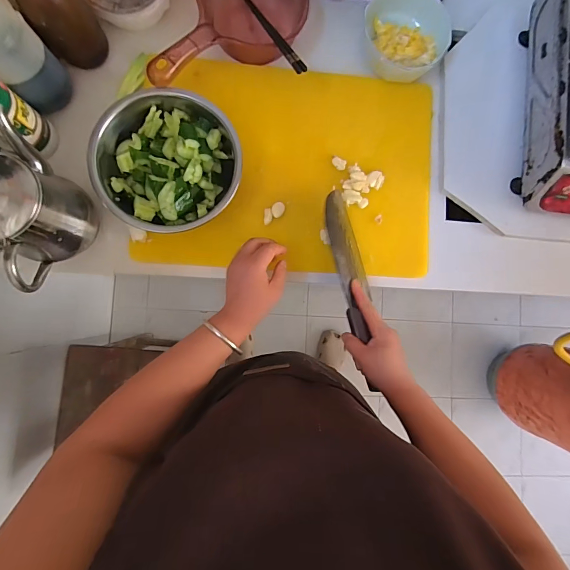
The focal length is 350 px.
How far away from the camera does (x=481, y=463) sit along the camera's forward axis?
396 mm

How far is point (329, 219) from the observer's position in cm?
49.4

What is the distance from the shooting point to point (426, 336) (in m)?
1.387

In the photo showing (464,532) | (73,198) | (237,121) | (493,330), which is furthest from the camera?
(493,330)

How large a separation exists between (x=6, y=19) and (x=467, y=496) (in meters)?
0.765

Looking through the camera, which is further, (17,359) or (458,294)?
(458,294)

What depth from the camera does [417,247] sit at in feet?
1.849

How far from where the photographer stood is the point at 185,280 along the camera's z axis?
1358 millimetres

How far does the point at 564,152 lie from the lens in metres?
0.475

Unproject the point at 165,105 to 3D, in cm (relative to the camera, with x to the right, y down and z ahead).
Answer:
(-17.6, -26.6, 52.2)

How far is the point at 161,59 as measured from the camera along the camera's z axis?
0.477 m

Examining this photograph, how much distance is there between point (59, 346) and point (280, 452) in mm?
960

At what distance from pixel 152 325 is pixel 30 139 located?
0.895m

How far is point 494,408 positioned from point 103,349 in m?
1.384

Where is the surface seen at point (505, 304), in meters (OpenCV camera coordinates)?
(0.921, 0.080, 1.417)

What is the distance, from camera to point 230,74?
567 millimetres

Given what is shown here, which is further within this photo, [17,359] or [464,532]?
[17,359]

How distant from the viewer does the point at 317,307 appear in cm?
138.2

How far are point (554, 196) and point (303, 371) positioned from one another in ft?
1.547

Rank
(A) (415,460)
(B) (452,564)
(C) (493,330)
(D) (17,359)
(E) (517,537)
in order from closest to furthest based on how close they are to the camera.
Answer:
(B) (452,564) < (A) (415,460) < (E) (517,537) < (D) (17,359) < (C) (493,330)

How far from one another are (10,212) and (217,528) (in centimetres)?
43.9

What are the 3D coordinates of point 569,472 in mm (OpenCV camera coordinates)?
(1135, 747, 1362)

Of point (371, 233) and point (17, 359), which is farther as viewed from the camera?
point (17, 359)
